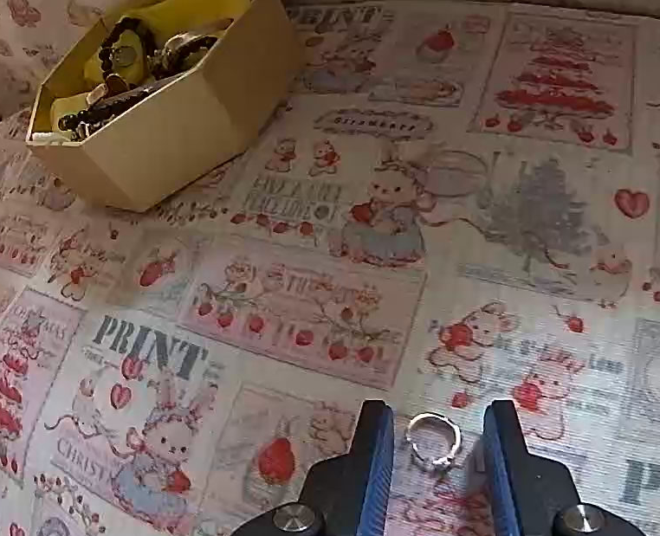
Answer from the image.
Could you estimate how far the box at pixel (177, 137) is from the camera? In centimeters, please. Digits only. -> 18.1
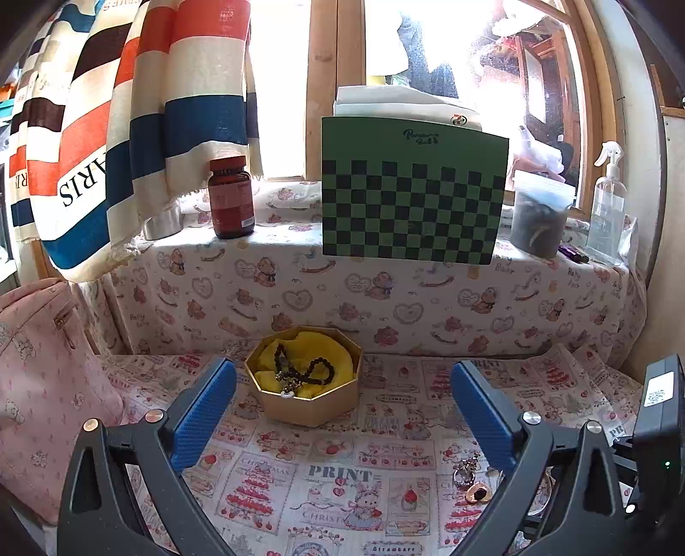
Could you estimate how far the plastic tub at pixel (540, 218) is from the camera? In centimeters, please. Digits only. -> 25.5
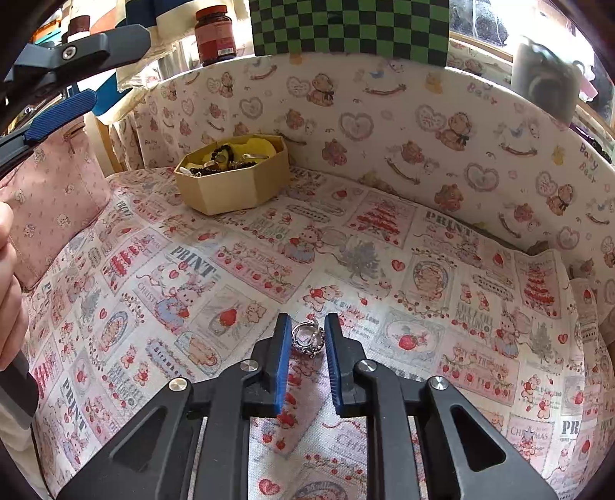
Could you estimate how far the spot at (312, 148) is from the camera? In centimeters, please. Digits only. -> 24.9
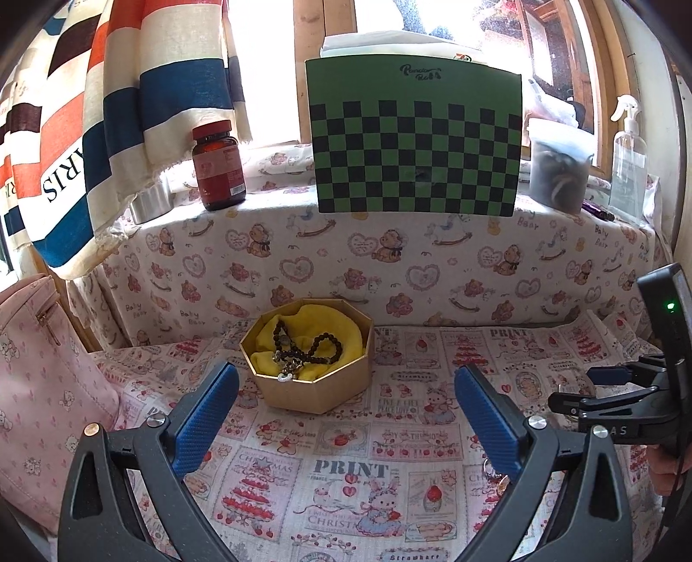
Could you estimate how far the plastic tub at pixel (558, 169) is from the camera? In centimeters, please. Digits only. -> 20.5
